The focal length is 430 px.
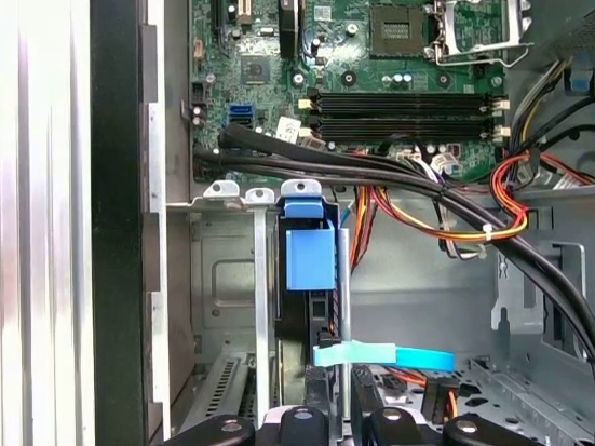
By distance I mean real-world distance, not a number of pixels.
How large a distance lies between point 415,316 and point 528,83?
21.2 centimetres

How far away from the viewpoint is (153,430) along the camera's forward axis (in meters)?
0.175

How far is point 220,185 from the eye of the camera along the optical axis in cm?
18.4

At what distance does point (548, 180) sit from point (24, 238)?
0.407m

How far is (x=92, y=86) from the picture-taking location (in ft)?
0.546

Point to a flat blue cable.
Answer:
[384,356]

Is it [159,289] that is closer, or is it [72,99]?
[159,289]

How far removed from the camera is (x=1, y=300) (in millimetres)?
339

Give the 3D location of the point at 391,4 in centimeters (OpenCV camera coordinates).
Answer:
(7.3, -16.9, 32.4)

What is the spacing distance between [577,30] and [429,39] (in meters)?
0.101

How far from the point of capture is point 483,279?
346 mm

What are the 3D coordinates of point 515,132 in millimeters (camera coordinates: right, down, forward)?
(169, -70, 320)

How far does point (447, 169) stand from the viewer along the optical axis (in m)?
0.317

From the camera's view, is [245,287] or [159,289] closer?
[159,289]

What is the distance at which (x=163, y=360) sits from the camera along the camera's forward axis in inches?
6.89

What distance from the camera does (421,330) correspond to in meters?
0.345

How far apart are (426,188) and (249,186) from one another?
0.131 metres

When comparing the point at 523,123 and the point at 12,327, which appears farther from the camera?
the point at 12,327
